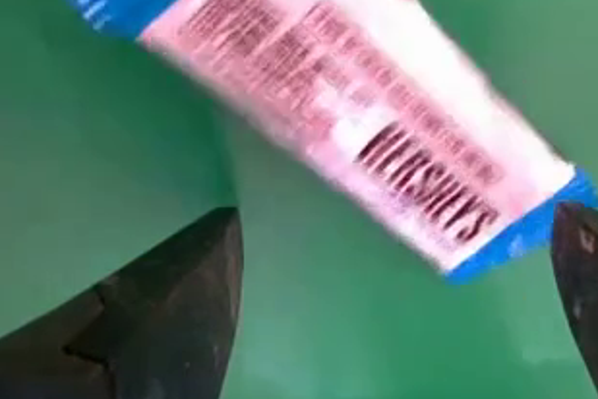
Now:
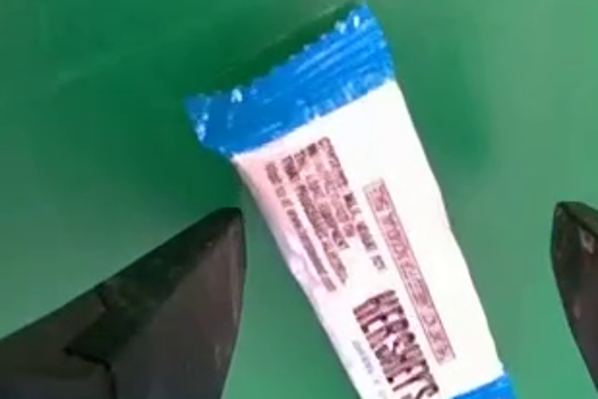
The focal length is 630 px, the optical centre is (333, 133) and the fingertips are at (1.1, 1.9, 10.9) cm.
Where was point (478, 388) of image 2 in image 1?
[549, 198]
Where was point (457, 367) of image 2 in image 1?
[511, 182]
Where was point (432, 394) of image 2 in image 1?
[493, 220]
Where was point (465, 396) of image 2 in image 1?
[535, 209]
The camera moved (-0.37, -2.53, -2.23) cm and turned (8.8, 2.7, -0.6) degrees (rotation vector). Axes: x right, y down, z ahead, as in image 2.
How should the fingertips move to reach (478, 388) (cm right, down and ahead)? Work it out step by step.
Match in image 1: (549, 198)
Lens distortion: small
Corrected for the turn = (549, 198) rotated by (-8.8, -2.7, 0.6) degrees = (521, 299)
Parallax in y = 299 - 388 = -89 px
Pixels from centre = 299 - 133 = 166 px
Depth = (focal length * move down - pixels from centre * move ahead) / parallax = (630 * (-2.53) - 166 * (-2.23)) / (-89) = (-1593.9 - (-370.18)) / (-89) = -1223.72 / (-89) = 13.7 cm
Right of the camera = (x - centre x) * depth / focal length = (478 - 333) * 13.7 / 630 = 3.2 cm
Down from the camera = (y - centre y) * depth / focal length = (388 - 133) * 13.7 / 630 = 5.5 cm
Offset = (right, down, depth) - fingertips = (3.2, 5.5, 13.7) - (1.1, 1.9, 10.9) = (2.1, 3.6, 2.8) cm
Is that point where the fingertips would close? no
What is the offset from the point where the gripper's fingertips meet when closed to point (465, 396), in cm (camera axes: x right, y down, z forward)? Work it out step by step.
Match in image 1: (535, 209)
Lens distortion: small
Corrected for the turn = (535, 209) rotated by (-8.8, -2.7, 0.6) degrees = (507, 310)
Parallax in y = 310 - 396 = -86 px
Pixels from centre = 310 - 133 = 177 px
Depth = (focal length * move down - pixels from centre * move ahead) / parallax = (630 * (-2.53) - 177 * (-2.23)) / (-86) = (-1593.9 - (-394.71)) / (-86) = -1199.19 / (-86) = 13.9 cm
Right of the camera = (x - centre x) * depth / focal length = (465 - 333) * 13.9 / 630 = 2.9 cm
Down from the camera = (y - centre y) * depth / focal length = (396 - 133) * 13.9 / 630 = 5.8 cm
Offset = (right, down, depth) - fingertips = (2.9, 5.8, 13.9) - (1.1, 1.9, 10.9) = (1.8, 3.9, 3.0) cm
Is that point where the fingertips would close? no
